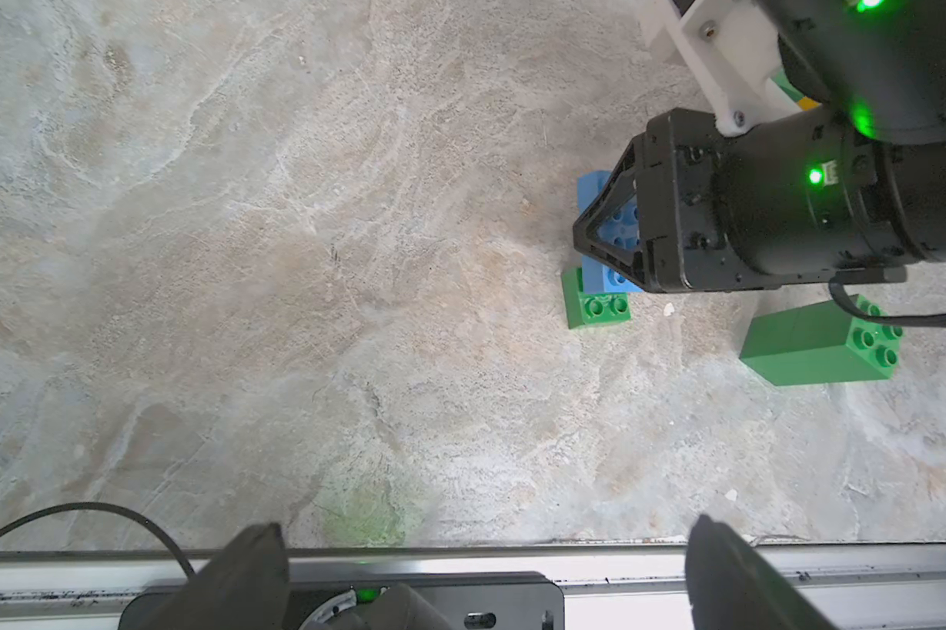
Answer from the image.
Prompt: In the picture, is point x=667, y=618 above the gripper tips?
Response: no

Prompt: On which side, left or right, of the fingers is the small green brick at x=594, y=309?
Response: right

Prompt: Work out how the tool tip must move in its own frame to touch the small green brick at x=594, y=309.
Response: right: 0.061 m, then down: 0.074 m, then forward: 0.186 m

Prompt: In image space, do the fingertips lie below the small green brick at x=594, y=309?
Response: yes

